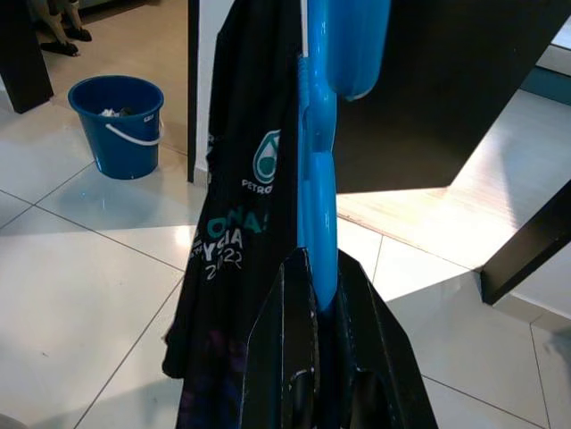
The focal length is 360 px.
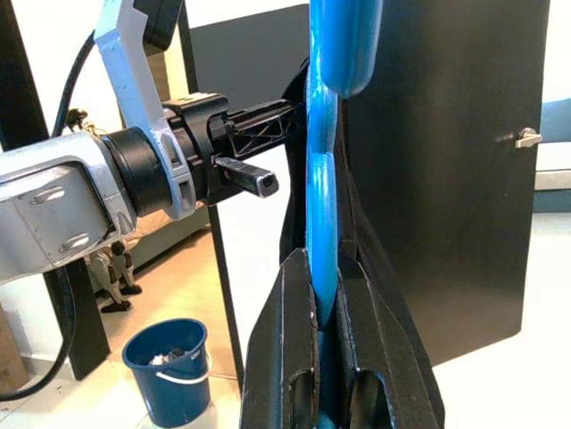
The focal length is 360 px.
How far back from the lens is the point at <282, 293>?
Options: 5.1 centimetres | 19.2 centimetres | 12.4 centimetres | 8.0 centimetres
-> 8.0 centimetres
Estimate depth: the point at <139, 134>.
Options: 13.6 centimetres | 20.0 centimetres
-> 20.0 centimetres
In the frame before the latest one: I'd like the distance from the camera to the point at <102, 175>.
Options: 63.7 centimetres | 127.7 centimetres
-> 127.7 centimetres
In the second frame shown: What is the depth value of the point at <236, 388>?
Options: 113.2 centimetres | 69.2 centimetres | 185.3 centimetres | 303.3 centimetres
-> 113.2 centimetres
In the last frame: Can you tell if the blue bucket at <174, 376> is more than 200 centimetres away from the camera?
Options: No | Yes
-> No
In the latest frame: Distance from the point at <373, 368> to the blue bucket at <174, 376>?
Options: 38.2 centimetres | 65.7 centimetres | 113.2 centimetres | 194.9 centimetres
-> 113.2 centimetres
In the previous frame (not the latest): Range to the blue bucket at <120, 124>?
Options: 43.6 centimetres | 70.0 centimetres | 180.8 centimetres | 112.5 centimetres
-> 112.5 centimetres
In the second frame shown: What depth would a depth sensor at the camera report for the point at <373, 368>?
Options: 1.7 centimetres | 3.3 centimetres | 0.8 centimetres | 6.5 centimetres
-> 6.5 centimetres
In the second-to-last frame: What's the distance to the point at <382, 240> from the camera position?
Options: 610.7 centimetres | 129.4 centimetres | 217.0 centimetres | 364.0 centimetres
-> 129.4 centimetres
